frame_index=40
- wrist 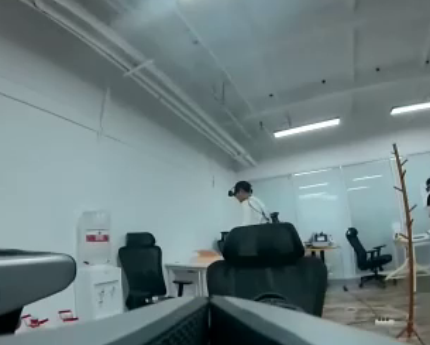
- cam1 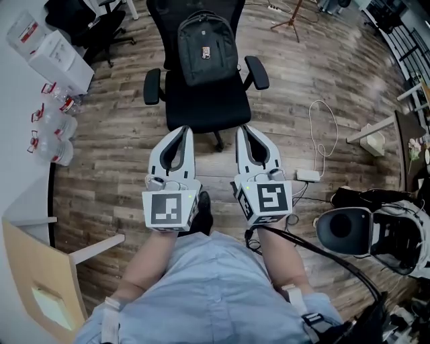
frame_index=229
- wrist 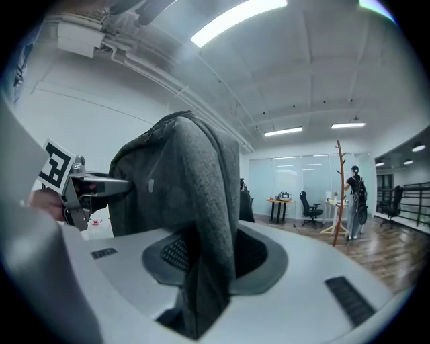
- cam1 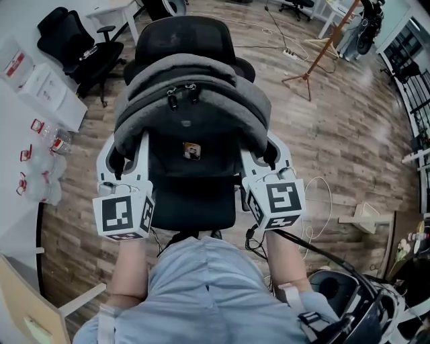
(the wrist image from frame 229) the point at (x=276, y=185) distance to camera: 3.4 m
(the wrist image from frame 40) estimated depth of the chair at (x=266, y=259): 0.8 m
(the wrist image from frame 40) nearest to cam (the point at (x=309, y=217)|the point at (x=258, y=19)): The point at (x=258, y=19)
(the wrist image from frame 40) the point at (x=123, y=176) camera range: 2.1 m
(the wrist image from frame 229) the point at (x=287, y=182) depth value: 3.2 m
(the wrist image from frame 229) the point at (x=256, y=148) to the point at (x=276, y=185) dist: 1.7 m
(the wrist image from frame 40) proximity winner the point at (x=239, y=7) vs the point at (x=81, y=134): The point at (x=81, y=134)
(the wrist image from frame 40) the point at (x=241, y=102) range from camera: 4.1 m
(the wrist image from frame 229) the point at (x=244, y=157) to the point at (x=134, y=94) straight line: 4.1 m
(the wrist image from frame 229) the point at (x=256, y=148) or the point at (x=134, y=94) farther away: The point at (x=256, y=148)
